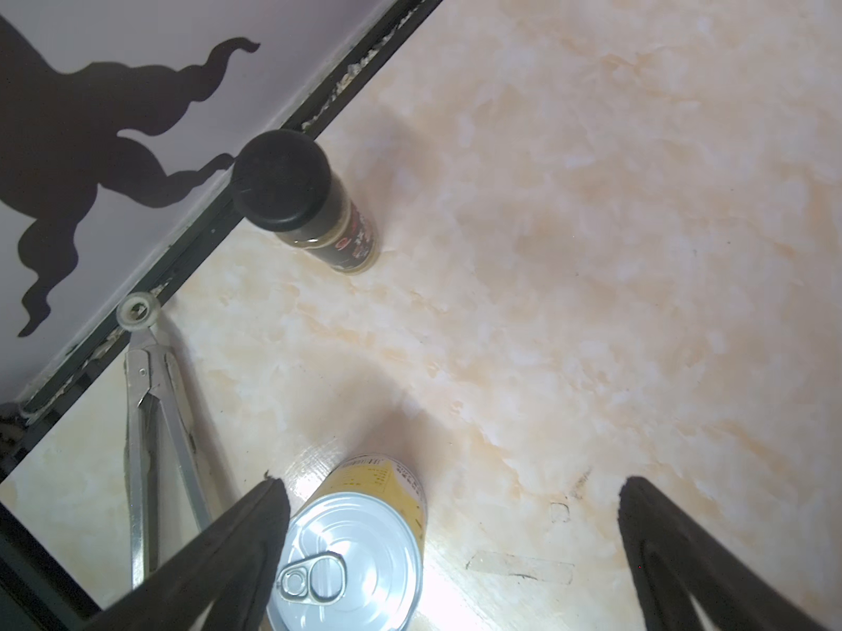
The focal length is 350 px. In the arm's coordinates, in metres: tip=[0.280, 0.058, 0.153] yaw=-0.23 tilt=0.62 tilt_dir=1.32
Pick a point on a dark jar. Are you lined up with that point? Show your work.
Dark jar: pixel (291, 195)
Where the gripper would land if lowered vertically: (442, 417)
Offset right in the image ≈ -0.063 m
Offset up in the image ≈ 0.097 m
Image right, in the arm's axes = (cos(yaw), sin(yaw)) = (cos(-0.23), sin(-0.23)) = (0.974, -0.228)
Image up, in the arm's axes = (-sin(yaw), cos(yaw)) = (0.228, 0.974)
Move = offset right · image right + offset up · image up = -0.063 · (0.974, -0.228) + 0.097 · (0.228, 0.974) = (-0.039, 0.109) m
Target = tip + move = (0.280, 0.058) + (-0.039, 0.109) = (0.241, 0.167) m
Length of the move = √((-0.039)² + 0.109²) = 0.116 m
Lined up (within 0.02 m)? 0.116 ≥ 0.02, so no
